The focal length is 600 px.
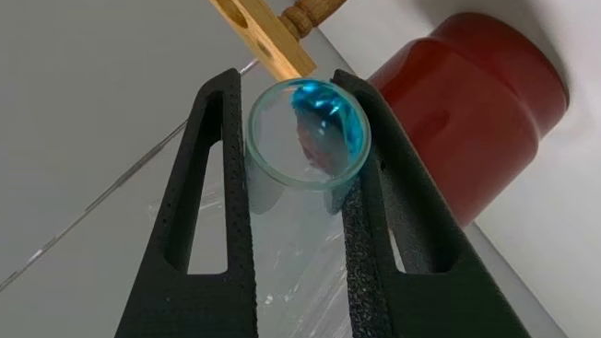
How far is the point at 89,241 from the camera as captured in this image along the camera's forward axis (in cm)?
43.5

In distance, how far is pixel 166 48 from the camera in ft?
1.43

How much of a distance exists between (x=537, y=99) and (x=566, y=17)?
40mm

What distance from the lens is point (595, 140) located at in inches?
11.20

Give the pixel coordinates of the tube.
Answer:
(307, 139)

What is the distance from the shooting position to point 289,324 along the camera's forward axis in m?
0.50

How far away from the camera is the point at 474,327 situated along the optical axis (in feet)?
0.25

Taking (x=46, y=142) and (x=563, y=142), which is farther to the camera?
(x=46, y=142)

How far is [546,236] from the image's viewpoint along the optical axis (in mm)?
426

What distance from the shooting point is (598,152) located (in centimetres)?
29.0

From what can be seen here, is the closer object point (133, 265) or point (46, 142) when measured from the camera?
point (46, 142)

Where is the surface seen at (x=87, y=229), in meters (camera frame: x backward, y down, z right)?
(-0.433, 0.045, -0.159)

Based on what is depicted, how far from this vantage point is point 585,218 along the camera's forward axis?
356 millimetres

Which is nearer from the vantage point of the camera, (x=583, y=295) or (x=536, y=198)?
(x=536, y=198)

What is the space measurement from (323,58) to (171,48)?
0.12 meters

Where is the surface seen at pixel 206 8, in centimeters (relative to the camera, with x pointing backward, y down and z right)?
(-43.9, -12.2, -7.1)

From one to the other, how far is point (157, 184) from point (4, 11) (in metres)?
0.17

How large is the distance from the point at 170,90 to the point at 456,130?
251 millimetres
